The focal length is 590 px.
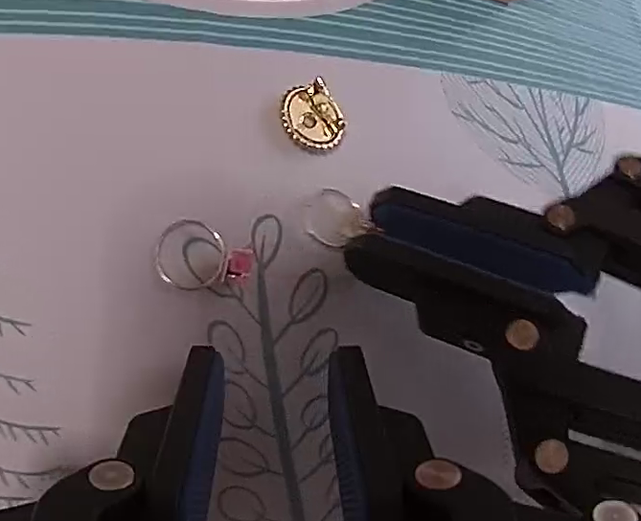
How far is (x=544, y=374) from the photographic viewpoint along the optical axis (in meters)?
0.11

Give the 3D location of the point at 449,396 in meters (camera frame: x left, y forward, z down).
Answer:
(-0.037, 0.164, 0.039)

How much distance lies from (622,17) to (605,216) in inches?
8.57

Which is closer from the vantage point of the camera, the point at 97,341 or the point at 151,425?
the point at 151,425

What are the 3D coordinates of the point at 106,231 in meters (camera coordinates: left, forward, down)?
(0.049, 0.128, -0.006)

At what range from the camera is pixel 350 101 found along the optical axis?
6.68 inches

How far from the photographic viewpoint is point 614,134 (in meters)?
0.24

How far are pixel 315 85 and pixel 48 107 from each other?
0.240ft

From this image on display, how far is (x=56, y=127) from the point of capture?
0.415 feet

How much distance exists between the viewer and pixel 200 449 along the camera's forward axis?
91mm

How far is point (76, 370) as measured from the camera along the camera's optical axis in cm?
11.8

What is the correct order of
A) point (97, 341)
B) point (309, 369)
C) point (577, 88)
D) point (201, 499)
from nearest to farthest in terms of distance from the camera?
point (201, 499) < point (97, 341) < point (309, 369) < point (577, 88)

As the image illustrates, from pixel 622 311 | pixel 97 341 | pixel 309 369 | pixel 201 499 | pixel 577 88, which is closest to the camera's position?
pixel 201 499

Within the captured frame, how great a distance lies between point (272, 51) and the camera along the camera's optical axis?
0.526 ft

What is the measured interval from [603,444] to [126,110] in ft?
0.44

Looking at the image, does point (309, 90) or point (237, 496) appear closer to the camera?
point (237, 496)

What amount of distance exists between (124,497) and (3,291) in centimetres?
6.3

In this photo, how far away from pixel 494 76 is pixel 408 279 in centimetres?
10.9

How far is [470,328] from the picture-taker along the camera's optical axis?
128 millimetres

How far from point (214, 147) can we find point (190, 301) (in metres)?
0.04

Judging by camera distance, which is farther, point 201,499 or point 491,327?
point 491,327

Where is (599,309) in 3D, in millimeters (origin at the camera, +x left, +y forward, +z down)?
(-106, 206, 21)

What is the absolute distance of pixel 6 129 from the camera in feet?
0.40
